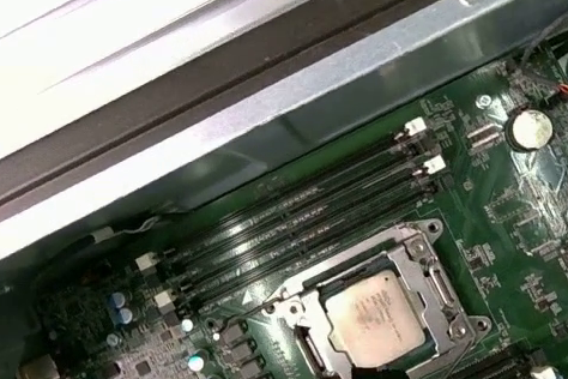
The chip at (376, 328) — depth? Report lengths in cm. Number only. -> 23.7
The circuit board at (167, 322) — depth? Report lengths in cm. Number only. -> 22.9
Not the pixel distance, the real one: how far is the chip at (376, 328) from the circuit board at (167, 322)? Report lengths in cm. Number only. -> 10.2
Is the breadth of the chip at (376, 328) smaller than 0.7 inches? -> no
